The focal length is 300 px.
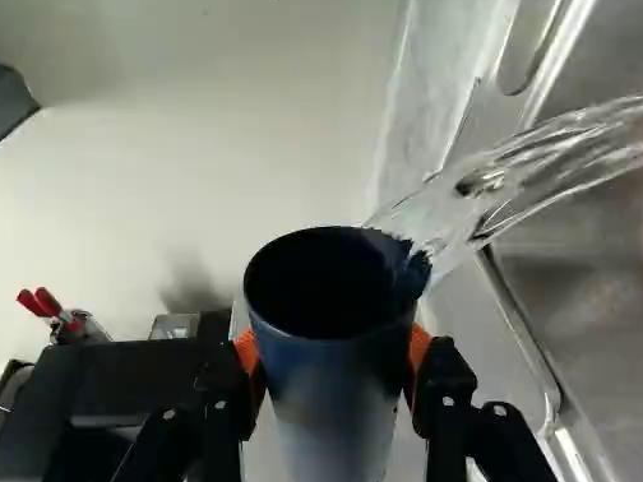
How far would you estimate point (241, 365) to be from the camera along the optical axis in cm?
13.3

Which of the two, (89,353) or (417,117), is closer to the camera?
(417,117)

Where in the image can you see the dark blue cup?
[338,394]

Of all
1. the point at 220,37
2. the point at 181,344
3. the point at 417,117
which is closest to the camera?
the point at 220,37

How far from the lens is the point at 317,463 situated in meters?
0.13

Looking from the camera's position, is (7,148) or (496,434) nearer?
(496,434)

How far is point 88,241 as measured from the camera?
1.789 ft

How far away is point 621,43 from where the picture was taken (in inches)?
9.33

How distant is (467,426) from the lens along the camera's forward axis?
0.11 m

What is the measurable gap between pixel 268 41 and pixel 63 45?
0.732ft

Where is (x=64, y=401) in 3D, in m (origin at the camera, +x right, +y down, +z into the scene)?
(-0.374, 0.233, 0.427)

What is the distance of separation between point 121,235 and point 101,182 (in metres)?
0.10

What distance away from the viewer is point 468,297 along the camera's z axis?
361 millimetres

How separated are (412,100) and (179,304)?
0.61 meters

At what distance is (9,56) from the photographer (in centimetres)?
35.8

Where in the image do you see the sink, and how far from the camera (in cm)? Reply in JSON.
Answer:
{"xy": [627, 324], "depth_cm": 27.2}

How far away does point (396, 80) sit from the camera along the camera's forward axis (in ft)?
1.25

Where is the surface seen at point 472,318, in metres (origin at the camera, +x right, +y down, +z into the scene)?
(0.180, 0.092, 0.349)

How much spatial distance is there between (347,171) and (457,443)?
1.391 feet
